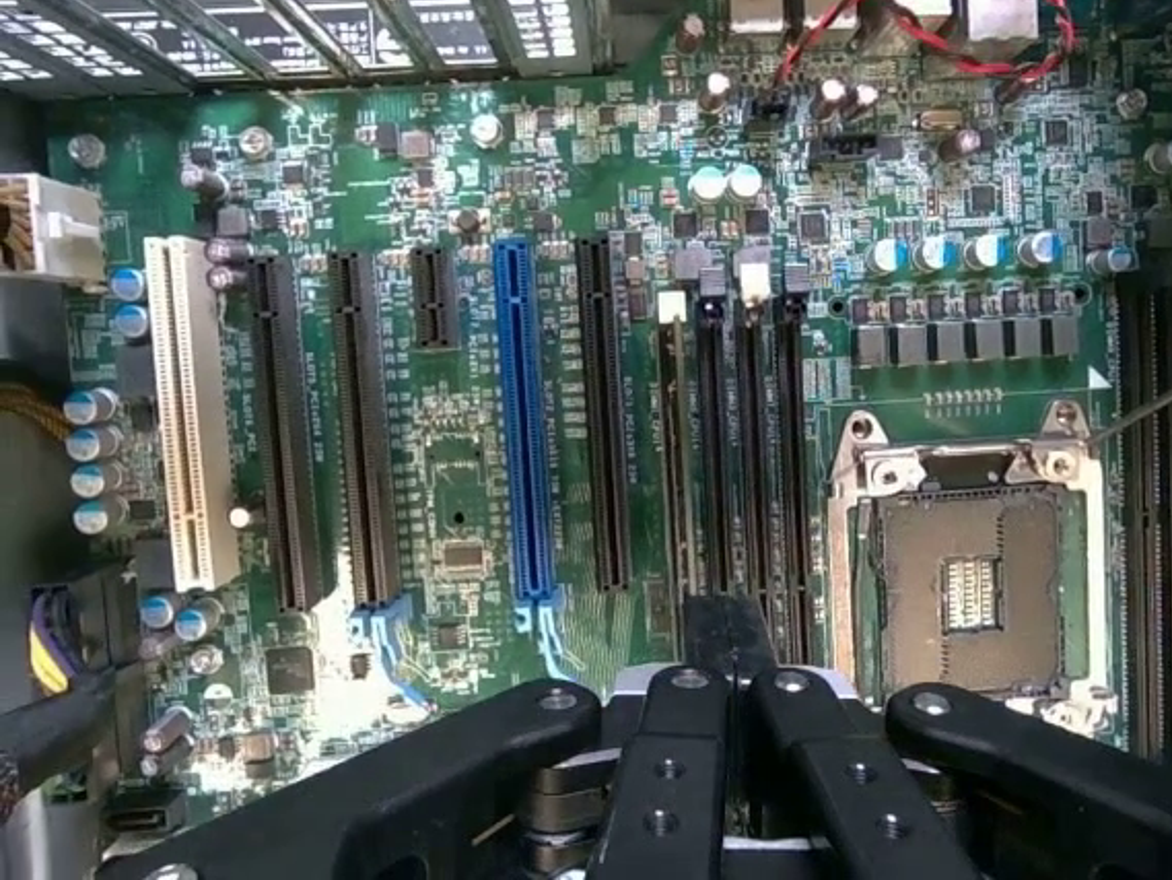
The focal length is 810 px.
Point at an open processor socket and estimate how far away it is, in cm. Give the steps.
Position in the image: (958, 573)
Endpoints: (831, 582), (1104, 566)
Span in pixels = sqrt((1104 - 831)^2 + (582 - 566)^2) = 273 px
Physical span ≈ 7.7 cm
Distance from the camera = focal length * physical span / span in pixels = 810 * 7.7 / 273 = 22.8 cm
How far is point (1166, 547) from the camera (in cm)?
22.3
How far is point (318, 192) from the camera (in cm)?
20.8
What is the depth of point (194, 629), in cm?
20.4
